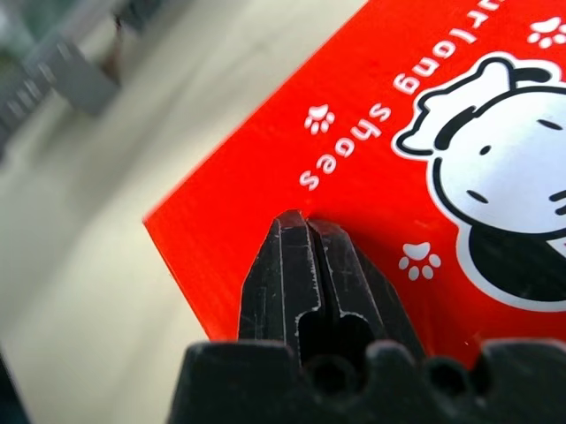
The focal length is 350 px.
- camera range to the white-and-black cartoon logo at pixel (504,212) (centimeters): 9.3
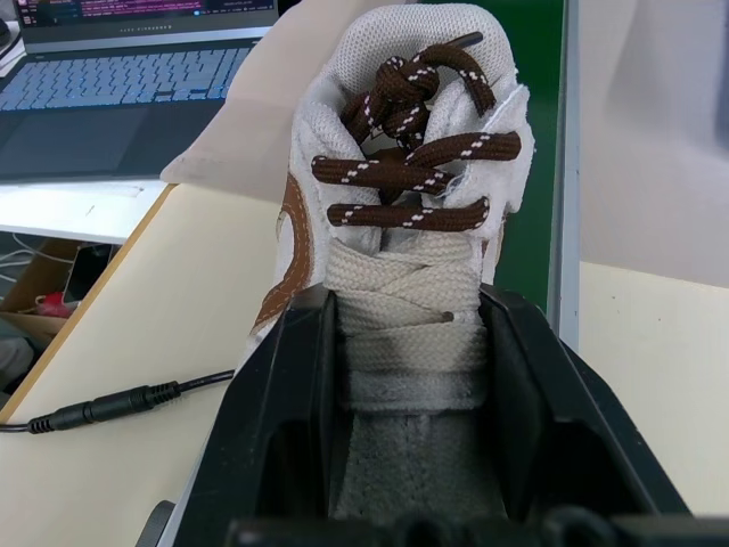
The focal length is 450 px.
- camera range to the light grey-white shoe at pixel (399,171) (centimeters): 9.2
